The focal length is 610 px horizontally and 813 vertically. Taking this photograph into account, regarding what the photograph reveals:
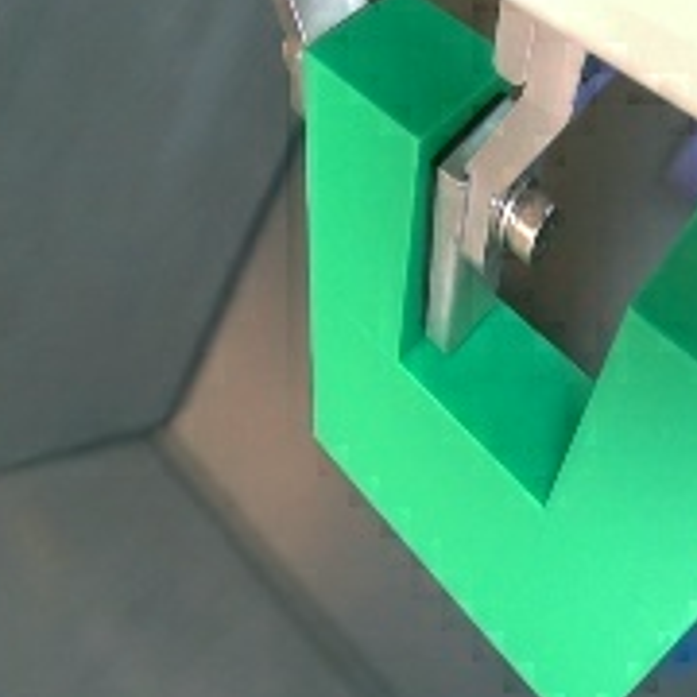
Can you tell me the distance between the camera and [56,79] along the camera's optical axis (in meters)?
0.41

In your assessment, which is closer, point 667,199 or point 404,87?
point 404,87

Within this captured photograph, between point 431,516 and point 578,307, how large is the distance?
0.28 m

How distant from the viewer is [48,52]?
409 millimetres

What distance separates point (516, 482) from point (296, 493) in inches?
14.76

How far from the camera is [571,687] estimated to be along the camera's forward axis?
0.14 m

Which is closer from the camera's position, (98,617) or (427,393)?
(427,393)

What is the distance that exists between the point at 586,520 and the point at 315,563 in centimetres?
38.9

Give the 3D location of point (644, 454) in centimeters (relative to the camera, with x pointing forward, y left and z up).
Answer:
(9.7, -4.9, -1.3)

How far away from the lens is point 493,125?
11.4 centimetres

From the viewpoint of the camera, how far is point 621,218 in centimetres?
38.8

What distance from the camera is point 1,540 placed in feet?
1.56

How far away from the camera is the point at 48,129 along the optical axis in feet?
1.39

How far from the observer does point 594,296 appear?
0.40 metres

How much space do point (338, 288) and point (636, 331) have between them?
2.75 inches

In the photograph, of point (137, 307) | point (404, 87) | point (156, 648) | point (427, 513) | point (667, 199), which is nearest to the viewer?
point (404, 87)

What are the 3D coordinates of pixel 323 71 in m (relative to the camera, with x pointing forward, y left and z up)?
(0.120, 0.005, 0.041)

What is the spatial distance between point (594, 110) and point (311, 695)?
37.1 centimetres

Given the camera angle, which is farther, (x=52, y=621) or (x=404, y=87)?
(x=52, y=621)

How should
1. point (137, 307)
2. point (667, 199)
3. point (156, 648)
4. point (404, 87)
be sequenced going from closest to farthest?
point (404, 87), point (667, 199), point (156, 648), point (137, 307)

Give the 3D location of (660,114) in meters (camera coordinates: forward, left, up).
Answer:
(0.378, -0.197, 0.111)

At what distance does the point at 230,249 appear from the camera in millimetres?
485

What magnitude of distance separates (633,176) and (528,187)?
32.1cm
